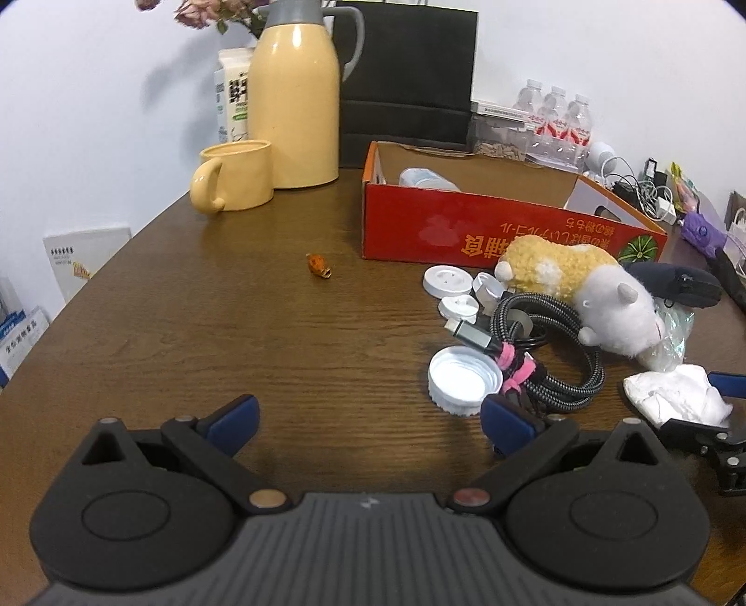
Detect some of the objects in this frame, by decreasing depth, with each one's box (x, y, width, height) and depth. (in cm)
clear plastic water bottle: [560, 95, 32, 52], 59.1 cm
clear plastic water bottle: [536, 86, 31, 52], 59.1 cm
clear plastic water bottle: [513, 79, 30, 52], 58.1 cm
clear plastic container: [468, 114, 65, 47], 55.3 cm
white milk carton: [214, 48, 39, 95], 43.2 cm
yellow mug: [189, 140, 85, 74], 37.7 cm
small orange brown object: [306, 254, 25, 25], 28.2 cm
white plastic bottle cap: [423, 265, 49, 34], 26.7 cm
red cardboard box: [362, 142, 305, 126], 26.4 cm
white plastic bottle cap: [438, 295, 41, 29], 24.0 cm
white plastic bottle cap: [473, 272, 33, 44], 23.2 cm
white plastic bottle cap: [428, 346, 75, 70], 17.9 cm
plush dog toy: [495, 235, 170, 123], 16.9 cm

